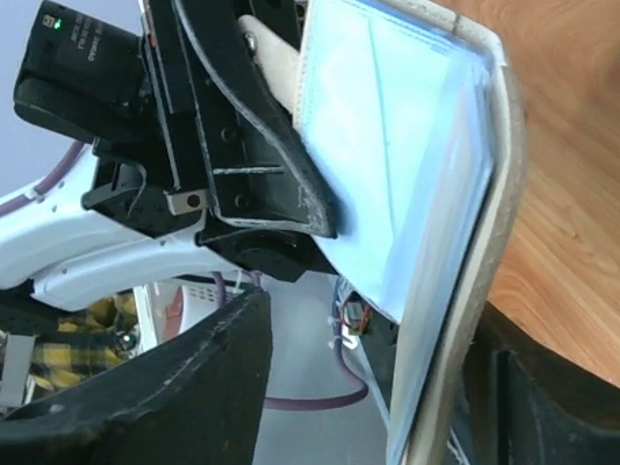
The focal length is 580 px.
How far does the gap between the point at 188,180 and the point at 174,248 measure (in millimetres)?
211

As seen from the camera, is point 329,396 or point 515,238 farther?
point 329,396

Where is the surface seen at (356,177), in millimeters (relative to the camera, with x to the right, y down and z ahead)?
(16, -18, 193)

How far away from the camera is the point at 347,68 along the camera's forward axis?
18.2cm

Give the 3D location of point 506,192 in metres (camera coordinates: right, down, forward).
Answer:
(0.032, -0.007, 0.093)

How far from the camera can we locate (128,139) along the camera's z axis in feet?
1.12

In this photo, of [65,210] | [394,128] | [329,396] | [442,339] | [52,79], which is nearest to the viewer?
[442,339]

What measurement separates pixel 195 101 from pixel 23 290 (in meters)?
0.36

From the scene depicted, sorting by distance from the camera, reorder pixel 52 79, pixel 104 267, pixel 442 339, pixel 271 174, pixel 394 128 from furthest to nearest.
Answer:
pixel 104 267, pixel 52 79, pixel 271 174, pixel 394 128, pixel 442 339

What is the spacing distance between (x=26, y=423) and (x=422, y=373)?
0.229 feet

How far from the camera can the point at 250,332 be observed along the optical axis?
131 millimetres

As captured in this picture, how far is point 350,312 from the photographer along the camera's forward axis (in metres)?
0.55

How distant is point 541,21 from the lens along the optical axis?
1.182 feet

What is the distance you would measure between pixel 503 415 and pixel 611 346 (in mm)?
206

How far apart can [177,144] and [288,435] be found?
0.47m

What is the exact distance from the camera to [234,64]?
0.792ft

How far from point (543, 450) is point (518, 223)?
0.29 m

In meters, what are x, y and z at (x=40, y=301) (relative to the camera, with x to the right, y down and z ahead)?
(-0.238, 0.061, 0.556)

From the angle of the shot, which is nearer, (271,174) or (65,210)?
(271,174)

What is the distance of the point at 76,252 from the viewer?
483 millimetres

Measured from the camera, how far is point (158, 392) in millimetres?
87

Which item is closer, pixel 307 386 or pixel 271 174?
pixel 271 174

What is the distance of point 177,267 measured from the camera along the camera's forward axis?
49.7 cm
